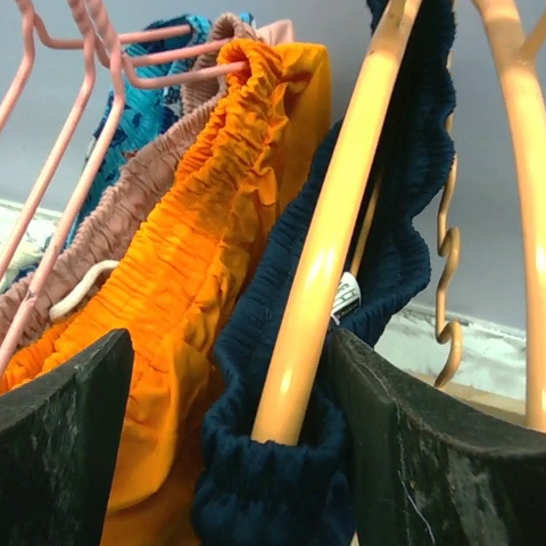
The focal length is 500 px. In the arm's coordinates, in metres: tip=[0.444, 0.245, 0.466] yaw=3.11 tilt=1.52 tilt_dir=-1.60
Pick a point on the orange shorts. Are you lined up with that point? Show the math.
Orange shorts: pixel (185, 262)
Spot straight below the gripper: (233, 353)
Offset right in the image ≈ -0.028 m
Offset up in the image ≈ 0.079 m
Image right, in the arm's axes = (cos(yaw), sin(yaw)) = (cos(3.11), sin(3.11)) = (-1.000, 0.032)
Image up, in the arm's axes = (-sin(yaw), cos(yaw)) = (-0.032, -1.000)
Move = offset right × image right + offset up × image up = -0.028 × (-1.000, 0.032) + 0.079 × (-0.032, -1.000) = (0.025, -0.080) m
New position = tip + move = (0.444, 0.245) + (0.025, -0.080) = (0.469, 0.165) m
Length of the move = √(0.025² + (-0.080)²) = 0.084 m
Lined up (within 0.02 m)? 0.084 ≥ 0.02, so no
